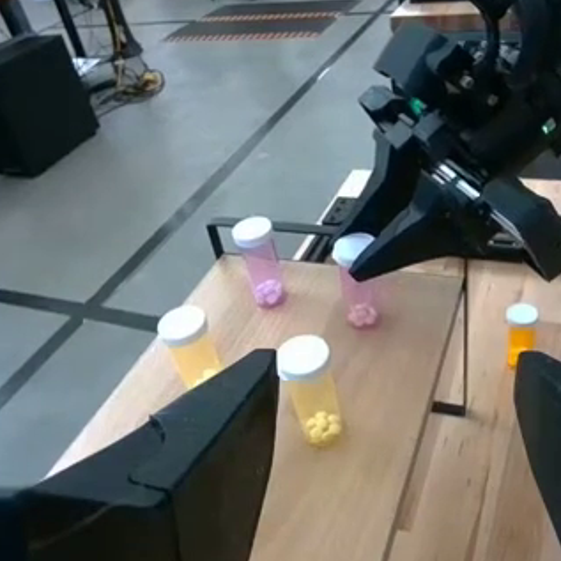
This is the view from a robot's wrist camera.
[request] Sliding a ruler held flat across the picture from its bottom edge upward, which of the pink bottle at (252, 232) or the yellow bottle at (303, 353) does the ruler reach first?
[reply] the yellow bottle
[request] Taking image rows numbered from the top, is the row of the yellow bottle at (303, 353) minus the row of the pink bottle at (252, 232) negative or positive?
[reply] positive
